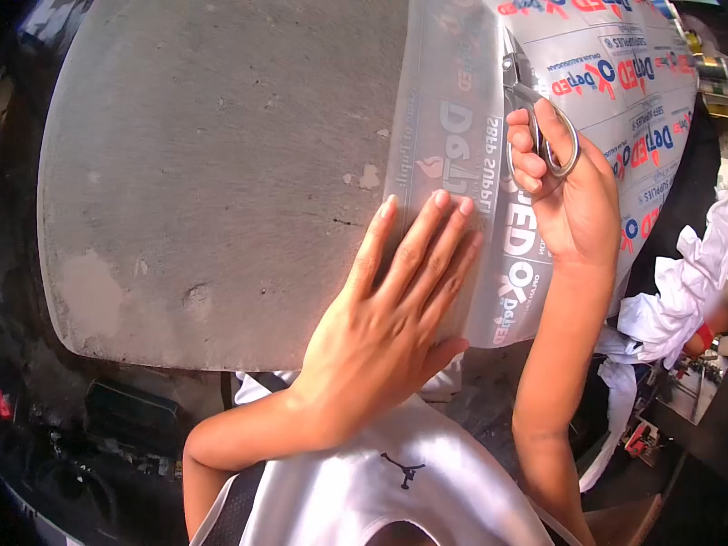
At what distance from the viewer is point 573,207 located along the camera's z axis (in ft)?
0.502

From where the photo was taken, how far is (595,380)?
33.52 inches

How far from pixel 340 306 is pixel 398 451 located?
0.215 meters

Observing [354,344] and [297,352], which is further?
[297,352]

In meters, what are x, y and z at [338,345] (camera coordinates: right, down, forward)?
(-0.018, 0.050, 0.189)

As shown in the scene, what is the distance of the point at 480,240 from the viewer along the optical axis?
0.219m

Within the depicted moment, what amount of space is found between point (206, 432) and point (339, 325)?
221 millimetres

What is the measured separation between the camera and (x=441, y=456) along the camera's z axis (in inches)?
10.16

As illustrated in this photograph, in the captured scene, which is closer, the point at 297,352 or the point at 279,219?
the point at 279,219

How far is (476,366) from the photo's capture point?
1302 millimetres

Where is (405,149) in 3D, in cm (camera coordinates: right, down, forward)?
(2.9, -9.0, 18.9)

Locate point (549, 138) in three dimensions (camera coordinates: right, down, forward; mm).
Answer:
(133, -97, 154)

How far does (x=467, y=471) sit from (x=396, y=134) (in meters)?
0.329

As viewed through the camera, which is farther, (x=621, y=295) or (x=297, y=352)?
(x=621, y=295)

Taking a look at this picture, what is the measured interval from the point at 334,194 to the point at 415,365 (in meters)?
0.140

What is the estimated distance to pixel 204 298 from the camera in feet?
0.580

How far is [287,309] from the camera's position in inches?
7.80

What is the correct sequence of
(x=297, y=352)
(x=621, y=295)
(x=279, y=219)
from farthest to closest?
(x=621, y=295) → (x=297, y=352) → (x=279, y=219)

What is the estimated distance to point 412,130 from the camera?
0.186 m

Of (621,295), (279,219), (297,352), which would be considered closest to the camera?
(279,219)

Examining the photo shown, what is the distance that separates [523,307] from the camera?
0.835 feet

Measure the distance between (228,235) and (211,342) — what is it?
0.270ft

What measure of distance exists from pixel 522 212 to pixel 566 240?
0.066m
